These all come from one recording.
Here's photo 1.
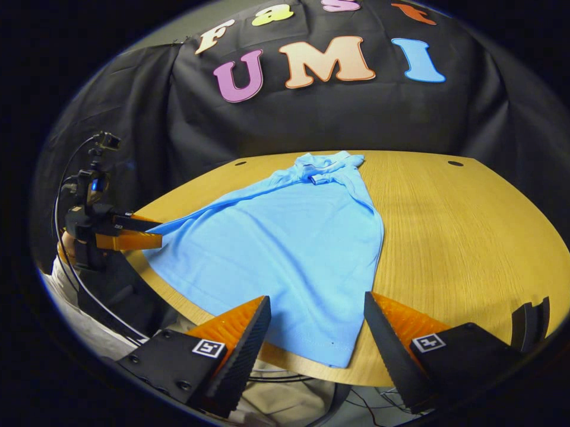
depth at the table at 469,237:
0.164 metres
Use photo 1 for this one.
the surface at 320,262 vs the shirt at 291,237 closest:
the surface at 320,262
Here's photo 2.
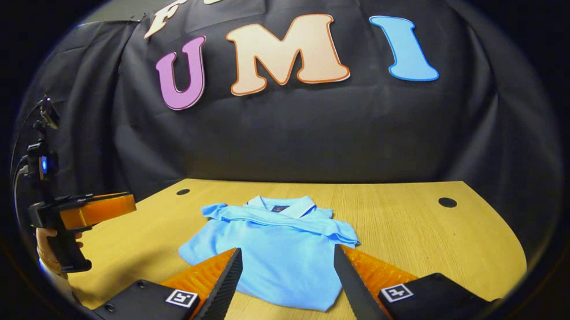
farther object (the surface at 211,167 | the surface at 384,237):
the surface at 211,167
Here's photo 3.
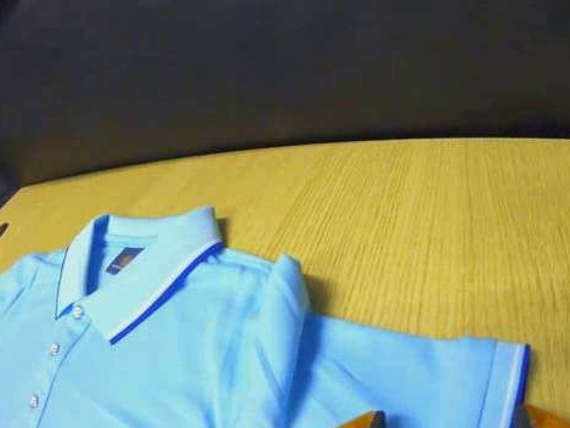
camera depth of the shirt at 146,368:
0.206 metres
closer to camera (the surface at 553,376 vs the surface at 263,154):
the surface at 553,376
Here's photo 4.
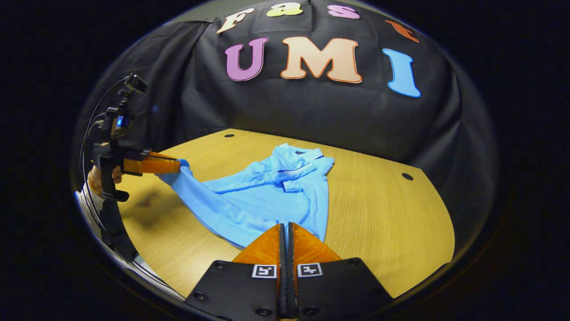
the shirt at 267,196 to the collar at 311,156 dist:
0.248 metres
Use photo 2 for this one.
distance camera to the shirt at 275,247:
0.291 metres
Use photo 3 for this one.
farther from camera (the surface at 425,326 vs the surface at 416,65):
the surface at 416,65
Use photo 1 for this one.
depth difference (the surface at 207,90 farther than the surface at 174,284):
0.512 metres
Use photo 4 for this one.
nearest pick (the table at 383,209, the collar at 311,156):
the table
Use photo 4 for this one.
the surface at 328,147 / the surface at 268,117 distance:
0.341 metres
